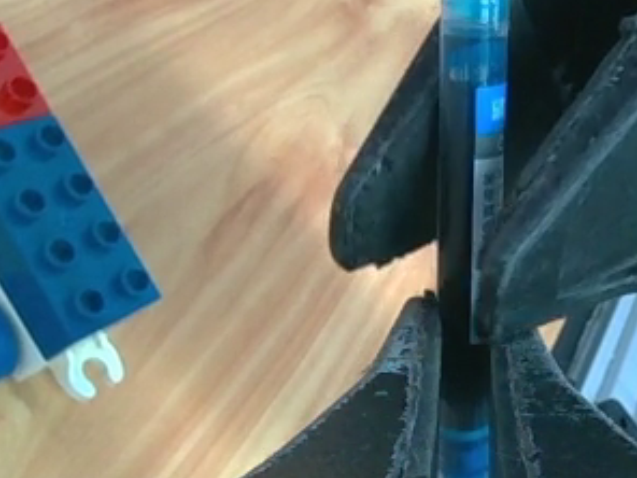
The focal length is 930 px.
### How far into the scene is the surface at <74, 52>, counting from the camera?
364 millimeters

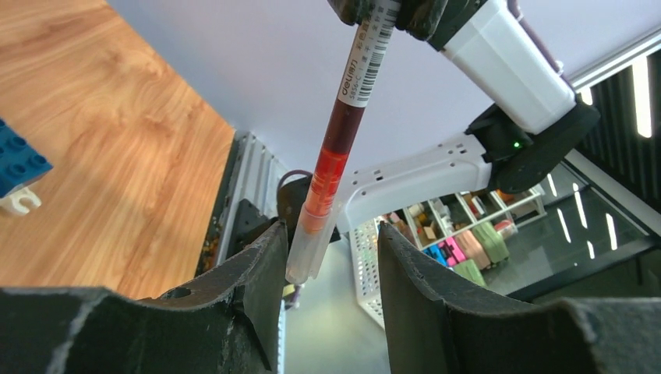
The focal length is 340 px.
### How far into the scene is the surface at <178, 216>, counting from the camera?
393 millimeters

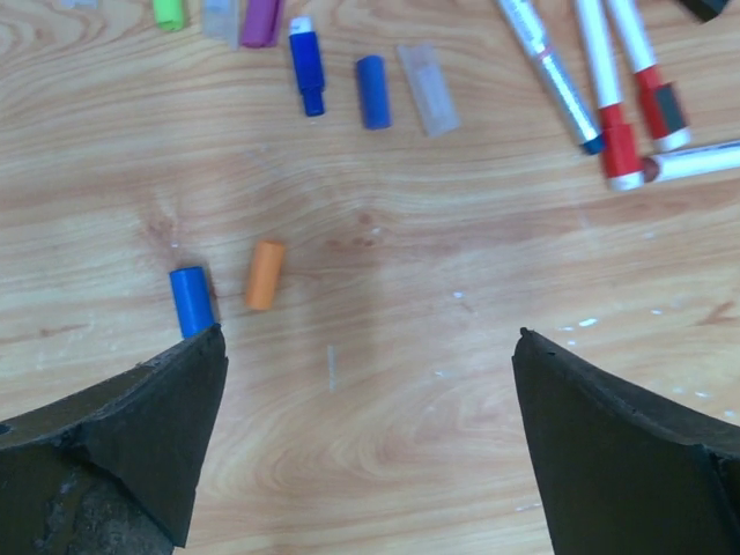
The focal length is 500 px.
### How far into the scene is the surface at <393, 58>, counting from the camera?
230 millimeters

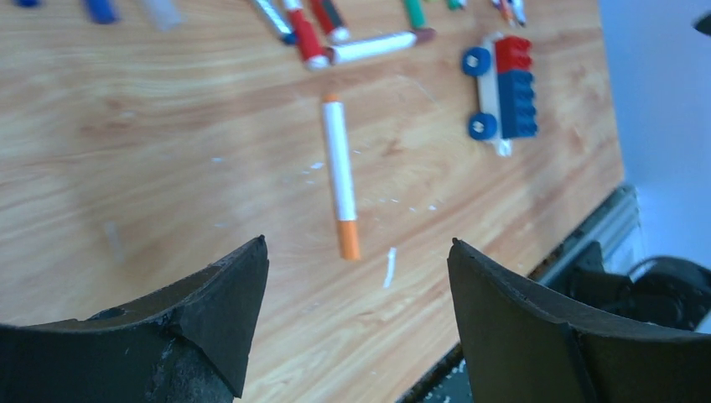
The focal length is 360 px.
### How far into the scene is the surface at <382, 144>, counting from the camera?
301 millimeters

